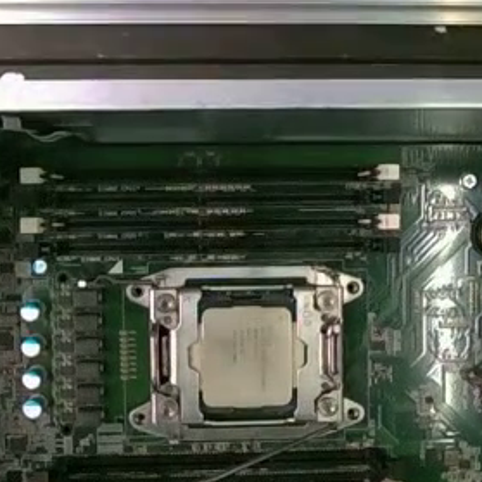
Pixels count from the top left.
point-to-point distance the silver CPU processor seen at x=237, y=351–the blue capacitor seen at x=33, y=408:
89 mm
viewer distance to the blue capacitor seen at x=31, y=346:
288 mm
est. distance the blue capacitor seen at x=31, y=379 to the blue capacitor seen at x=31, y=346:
14 mm
